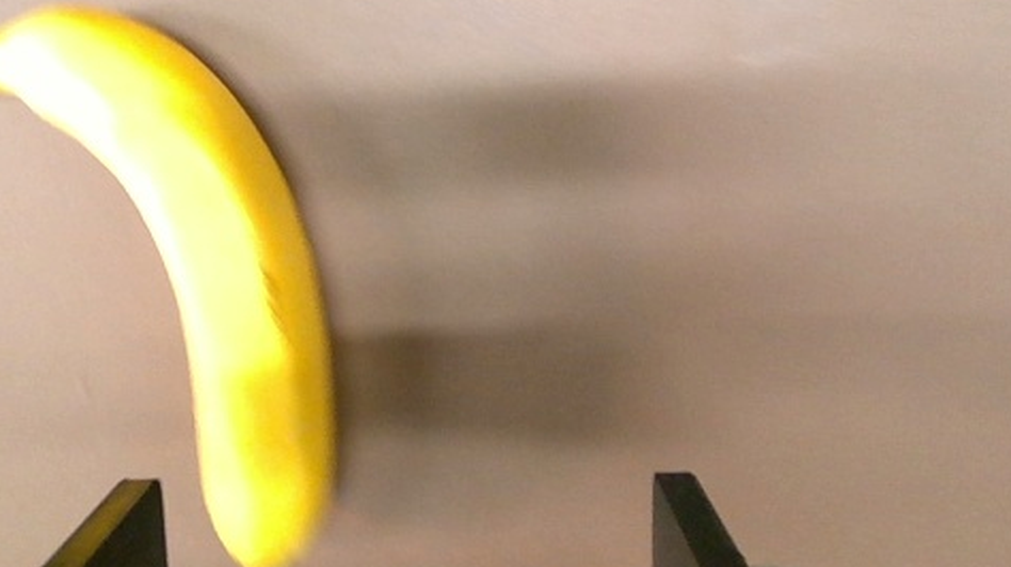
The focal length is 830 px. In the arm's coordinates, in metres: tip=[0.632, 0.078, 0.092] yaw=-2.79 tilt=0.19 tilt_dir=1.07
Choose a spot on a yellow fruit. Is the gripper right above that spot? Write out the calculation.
Yellow fruit: at (105, 77)
Going straight down, the gripper lands at: (476, 314)
Gap right in the image ≈ -0.101 m
Gap up in the image ≈ 0.078 m
Image right, in the arm's axes = (cos(yaw), sin(yaw)) = (cos(-2.79), sin(-2.79)) = (-0.939, -0.344)
Image up, in the arm's axes = (-sin(yaw), cos(yaw)) = (0.344, -0.939)
Move = gap right × image right + gap up × image up = -0.101 × (-0.939, -0.344) + 0.078 × (0.344, -0.939) = (0.122, -0.038) m
Goal = tip + move = (0.632, 0.078) + (0.122, -0.038) = (0.754, 0.040) m
Length of the move = √(0.122² + (-0.038)²) = 0.128 m
Lined up (within 0.02 m)? 0.128 ≥ 0.02, so no
